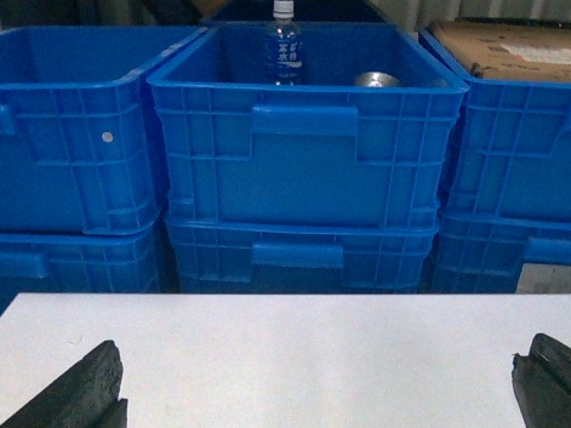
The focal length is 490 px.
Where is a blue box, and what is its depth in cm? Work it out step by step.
Location: (324, 152)
Edges: (163, 126), (451, 126)
Span in pixels = 451 - 163 = 288 px
True span ~ 28.8 cm
Distance = focal length * true span / span in pixels = 490 * 28.8 / 288 = 49.0 cm
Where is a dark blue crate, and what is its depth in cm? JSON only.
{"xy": [558, 152], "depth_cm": 52.2}
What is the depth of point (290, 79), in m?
0.771
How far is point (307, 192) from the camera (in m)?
0.525
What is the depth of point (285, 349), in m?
0.456
